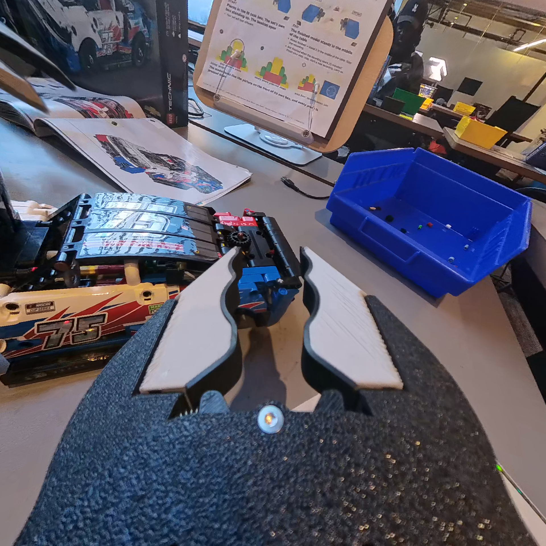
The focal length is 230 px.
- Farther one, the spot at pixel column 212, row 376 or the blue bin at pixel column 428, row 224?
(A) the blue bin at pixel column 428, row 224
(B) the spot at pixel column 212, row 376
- (A)
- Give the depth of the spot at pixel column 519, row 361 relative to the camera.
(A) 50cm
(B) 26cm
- (B)
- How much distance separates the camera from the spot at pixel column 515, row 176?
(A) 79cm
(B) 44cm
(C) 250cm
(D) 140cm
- (D)
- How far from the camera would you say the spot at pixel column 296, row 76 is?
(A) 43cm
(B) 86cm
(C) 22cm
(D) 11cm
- (A)
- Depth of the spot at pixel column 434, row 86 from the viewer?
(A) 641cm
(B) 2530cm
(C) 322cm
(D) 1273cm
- (C)
